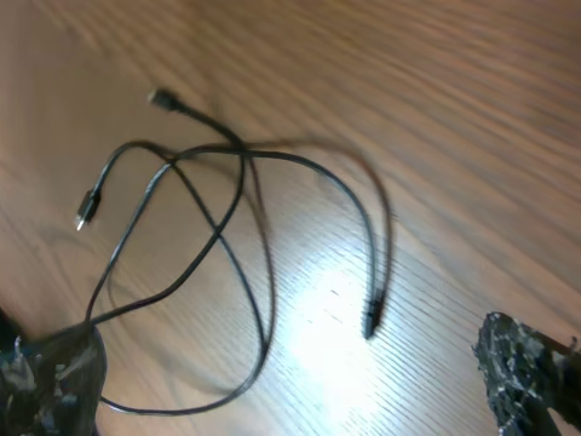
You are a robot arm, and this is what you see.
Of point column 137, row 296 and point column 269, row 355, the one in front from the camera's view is point column 269, row 355.
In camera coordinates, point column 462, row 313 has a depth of 22.8 centimeters.
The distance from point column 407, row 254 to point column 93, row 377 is 18.9 centimeters.
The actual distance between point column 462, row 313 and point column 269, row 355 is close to 14.7 centimeters.
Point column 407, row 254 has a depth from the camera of 23.9 centimeters.
